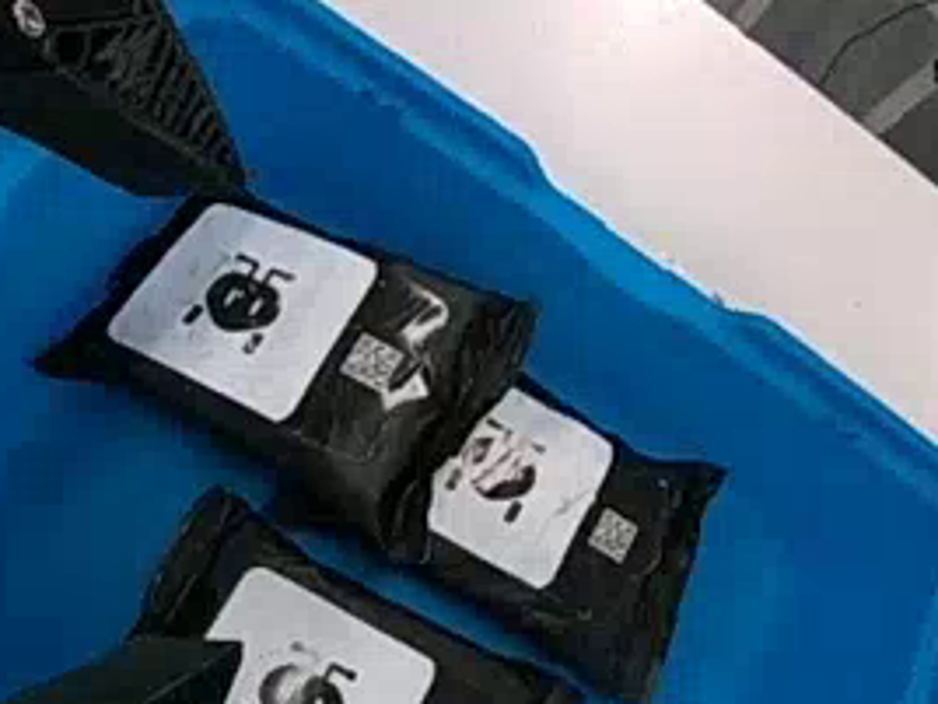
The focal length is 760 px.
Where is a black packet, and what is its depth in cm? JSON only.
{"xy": [330, 355], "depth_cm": 22.7}
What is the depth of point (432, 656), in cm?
24.1
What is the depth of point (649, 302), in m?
0.245
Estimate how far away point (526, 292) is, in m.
0.265
